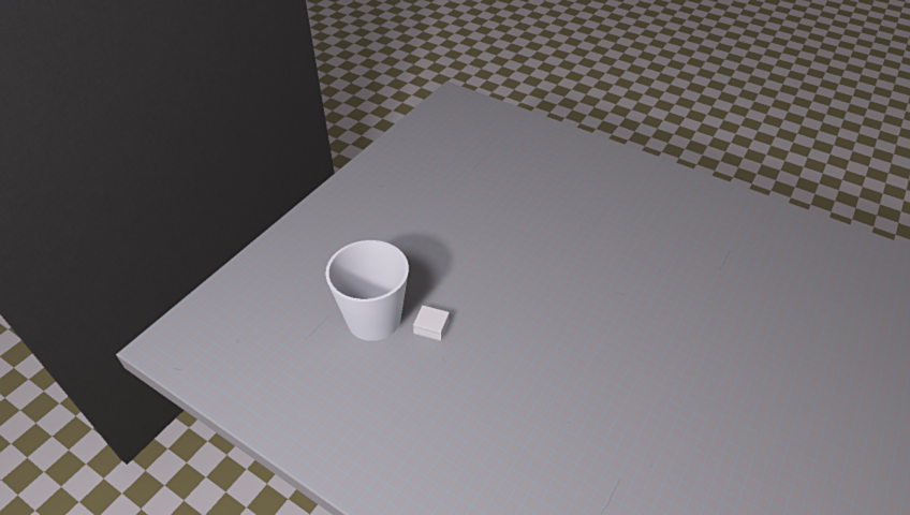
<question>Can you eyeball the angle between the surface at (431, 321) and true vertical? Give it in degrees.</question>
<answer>Around 90 deg</answer>
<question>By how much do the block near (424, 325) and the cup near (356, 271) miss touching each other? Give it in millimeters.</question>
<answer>Around 17 mm</answer>
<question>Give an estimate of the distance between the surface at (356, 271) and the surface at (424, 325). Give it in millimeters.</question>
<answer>Around 95 mm</answer>
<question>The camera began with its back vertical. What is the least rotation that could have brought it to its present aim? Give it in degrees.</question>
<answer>Around 47 deg</answer>
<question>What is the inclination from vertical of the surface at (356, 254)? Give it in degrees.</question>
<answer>Around 9 deg</answer>
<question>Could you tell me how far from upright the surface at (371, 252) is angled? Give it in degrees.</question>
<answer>Around 9 deg</answer>
